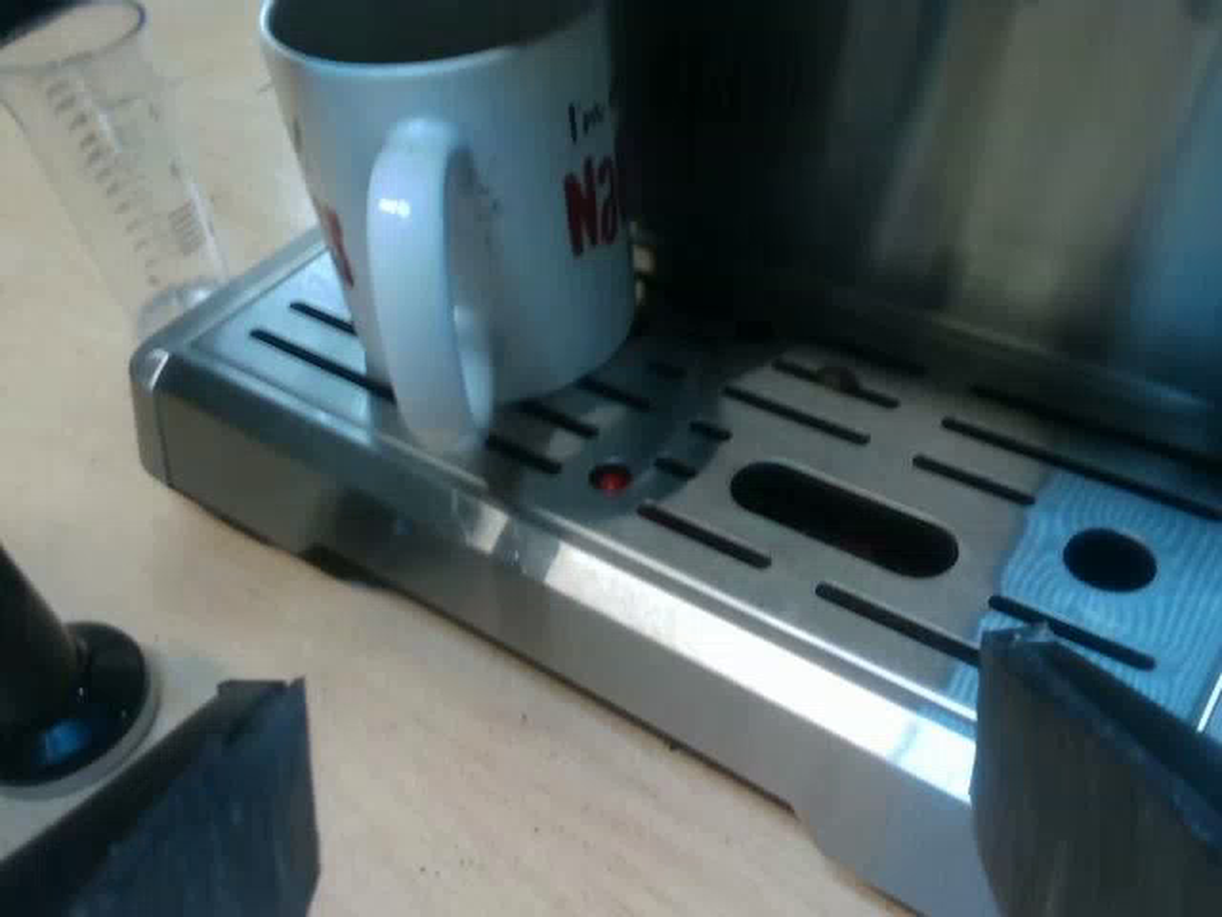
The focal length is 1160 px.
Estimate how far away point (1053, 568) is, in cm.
26.3
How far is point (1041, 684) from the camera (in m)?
0.099
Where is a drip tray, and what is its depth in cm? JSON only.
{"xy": [766, 543], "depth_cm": 27.4}
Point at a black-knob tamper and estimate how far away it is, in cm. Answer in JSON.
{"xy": [79, 686], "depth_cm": 31.0}
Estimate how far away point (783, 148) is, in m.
0.316
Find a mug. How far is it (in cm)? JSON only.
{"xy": [451, 125], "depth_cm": 25.4}
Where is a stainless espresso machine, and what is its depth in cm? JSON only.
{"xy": [902, 421], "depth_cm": 30.1}
